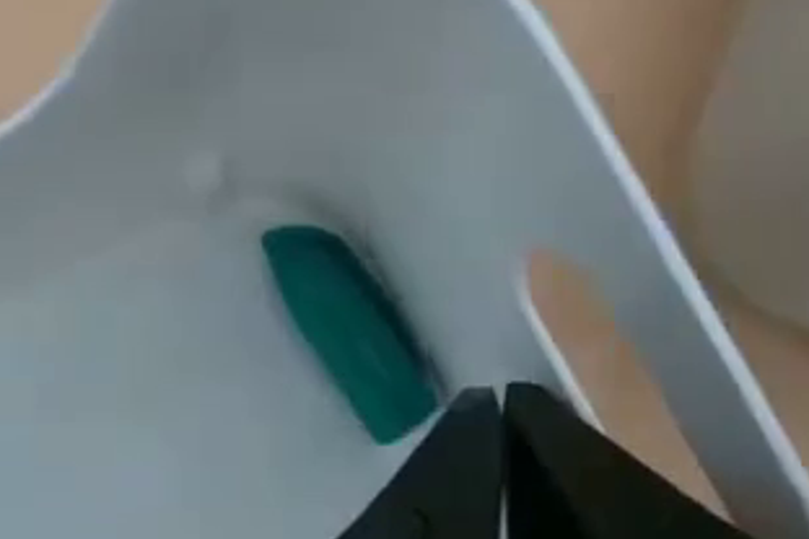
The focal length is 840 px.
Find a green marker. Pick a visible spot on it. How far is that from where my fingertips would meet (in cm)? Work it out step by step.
Where the fingertips would meet: pixel (492, 419), depth ≈ 10.9 cm
Green marker: pixel (348, 332), depth ≈ 14.0 cm
Ahead = object depth − fingertip depth = 14.0 − 10.9 = 3.1 cm
Right of the fingertips ≈ -2.1 cm
Down from the fingertips ≈ -0.9 cm
Total distance = √(ahead² + right² + down²) = √(3.1² + (-2.1)² + (-0.9)²) = 3.9 cm
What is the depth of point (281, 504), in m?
0.146
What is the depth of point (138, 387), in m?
0.142
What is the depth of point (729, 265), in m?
0.163
